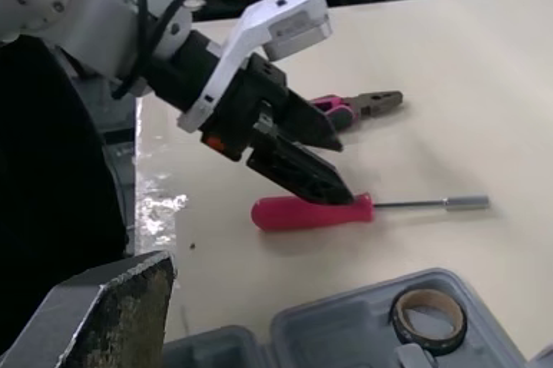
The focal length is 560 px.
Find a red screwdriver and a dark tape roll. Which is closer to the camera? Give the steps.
Red screwdriver: pixel (275, 214), depth: about 39.3 cm
Dark tape roll: pixel (416, 298), depth: about 33.2 cm
Depths: 33.2 < 39.3
Answer: dark tape roll
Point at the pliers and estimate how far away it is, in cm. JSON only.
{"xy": [343, 109], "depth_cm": 49.1}
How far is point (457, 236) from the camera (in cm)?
39.4
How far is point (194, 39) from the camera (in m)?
0.341
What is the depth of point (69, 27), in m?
0.312
